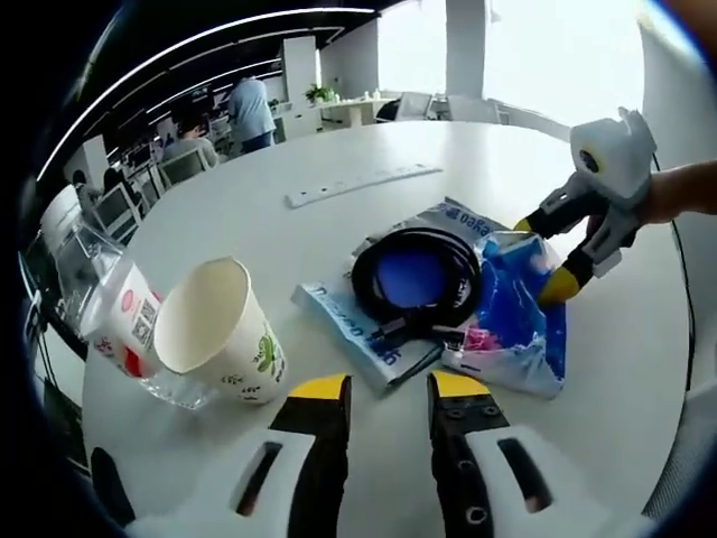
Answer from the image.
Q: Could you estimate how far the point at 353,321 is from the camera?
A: approximately 0.174 meters
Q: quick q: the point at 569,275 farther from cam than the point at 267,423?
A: yes
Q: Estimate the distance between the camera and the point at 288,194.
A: approximately 0.361 meters
